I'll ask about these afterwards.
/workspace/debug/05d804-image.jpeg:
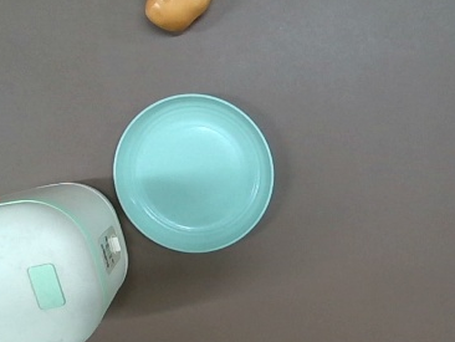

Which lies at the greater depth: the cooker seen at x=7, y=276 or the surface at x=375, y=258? the surface at x=375, y=258
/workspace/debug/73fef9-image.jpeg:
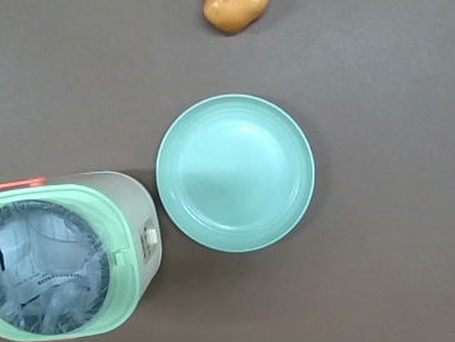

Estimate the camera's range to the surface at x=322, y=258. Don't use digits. sixty-three centimetres
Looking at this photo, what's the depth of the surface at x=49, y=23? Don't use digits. sixty-three centimetres
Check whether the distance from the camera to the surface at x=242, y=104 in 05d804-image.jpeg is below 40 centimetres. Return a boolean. false
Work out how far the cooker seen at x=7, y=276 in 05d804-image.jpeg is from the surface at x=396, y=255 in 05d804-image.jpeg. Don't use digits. forty-seven centimetres
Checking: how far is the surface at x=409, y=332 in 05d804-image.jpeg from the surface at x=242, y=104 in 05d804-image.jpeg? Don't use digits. thirty-nine centimetres
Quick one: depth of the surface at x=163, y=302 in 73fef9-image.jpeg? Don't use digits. sixty-six centimetres
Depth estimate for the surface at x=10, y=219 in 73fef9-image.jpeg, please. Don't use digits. forty-nine centimetres
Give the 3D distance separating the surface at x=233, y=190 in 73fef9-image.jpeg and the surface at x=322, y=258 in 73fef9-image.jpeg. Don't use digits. fifteen centimetres
